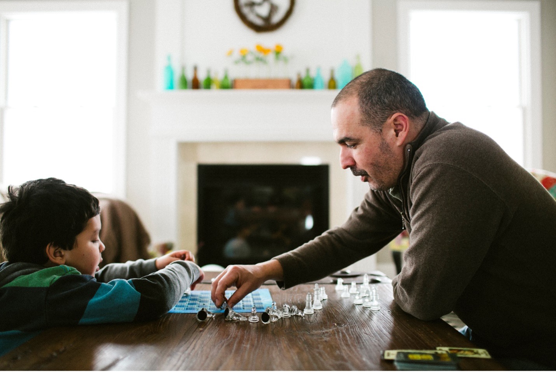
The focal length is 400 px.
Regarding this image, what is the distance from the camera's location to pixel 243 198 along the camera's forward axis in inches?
151

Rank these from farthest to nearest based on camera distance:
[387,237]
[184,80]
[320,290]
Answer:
[184,80] > [387,237] > [320,290]

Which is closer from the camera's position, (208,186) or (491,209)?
(491,209)

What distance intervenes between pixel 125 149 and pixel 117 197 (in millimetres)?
642

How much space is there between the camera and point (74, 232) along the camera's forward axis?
103cm

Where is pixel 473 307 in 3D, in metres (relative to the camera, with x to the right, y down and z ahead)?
(0.47, 0.29, 0.96)

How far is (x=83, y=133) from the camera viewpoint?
12.9 ft

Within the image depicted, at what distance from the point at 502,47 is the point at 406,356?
4211mm

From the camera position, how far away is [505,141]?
12.9ft

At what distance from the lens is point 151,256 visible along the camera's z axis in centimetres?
312

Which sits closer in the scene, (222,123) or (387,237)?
(387,237)

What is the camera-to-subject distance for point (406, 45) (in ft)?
12.5

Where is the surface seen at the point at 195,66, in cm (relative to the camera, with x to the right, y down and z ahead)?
(-75, -108, 365)

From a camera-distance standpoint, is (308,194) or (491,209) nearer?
(491,209)

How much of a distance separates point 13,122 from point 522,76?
5026 mm

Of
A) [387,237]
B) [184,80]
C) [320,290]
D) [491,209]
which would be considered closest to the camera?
[491,209]

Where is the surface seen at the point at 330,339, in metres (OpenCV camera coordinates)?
(0.10, 0.30, 0.79)

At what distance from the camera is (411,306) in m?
0.92

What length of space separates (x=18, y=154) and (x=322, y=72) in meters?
3.08

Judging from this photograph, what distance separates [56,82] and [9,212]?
3.52 m

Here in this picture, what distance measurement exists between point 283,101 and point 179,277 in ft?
9.25

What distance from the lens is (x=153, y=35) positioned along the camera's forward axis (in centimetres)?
383

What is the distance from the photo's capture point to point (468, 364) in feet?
2.16
